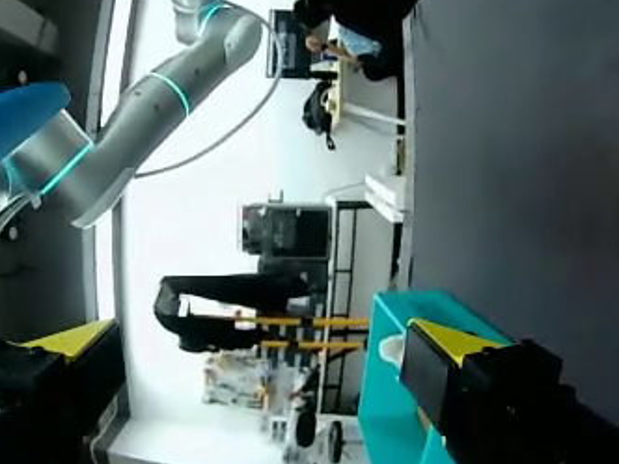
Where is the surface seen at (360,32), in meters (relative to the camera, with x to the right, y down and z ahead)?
(0.308, -1.090, 1.973)

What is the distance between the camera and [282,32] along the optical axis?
2.965 metres

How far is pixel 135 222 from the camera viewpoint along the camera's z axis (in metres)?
3.218

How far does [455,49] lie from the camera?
2.146 ft

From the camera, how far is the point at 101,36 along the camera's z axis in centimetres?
256.7

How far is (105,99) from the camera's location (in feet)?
8.816

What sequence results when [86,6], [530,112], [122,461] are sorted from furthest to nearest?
[122,461], [86,6], [530,112]

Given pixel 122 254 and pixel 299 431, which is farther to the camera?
pixel 122 254

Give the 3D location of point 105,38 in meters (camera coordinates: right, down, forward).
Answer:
(-1.629, -1.531, 2.573)

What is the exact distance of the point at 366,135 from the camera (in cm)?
318.2

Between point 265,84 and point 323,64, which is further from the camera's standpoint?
point 265,84

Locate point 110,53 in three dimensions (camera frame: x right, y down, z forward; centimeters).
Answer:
(-158.5, -141.2, 263.1)

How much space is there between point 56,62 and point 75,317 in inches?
88.59

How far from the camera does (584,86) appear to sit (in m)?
0.327

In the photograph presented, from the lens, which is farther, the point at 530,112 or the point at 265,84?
the point at 265,84

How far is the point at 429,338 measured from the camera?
96 mm

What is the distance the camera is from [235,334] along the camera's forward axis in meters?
2.434

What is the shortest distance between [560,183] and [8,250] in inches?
141.59

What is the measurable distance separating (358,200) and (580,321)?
9.334 feet

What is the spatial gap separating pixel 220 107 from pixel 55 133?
288.2cm

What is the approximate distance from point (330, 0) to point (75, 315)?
3.163 m

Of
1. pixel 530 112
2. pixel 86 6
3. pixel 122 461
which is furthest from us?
pixel 122 461

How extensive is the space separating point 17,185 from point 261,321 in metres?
2.256
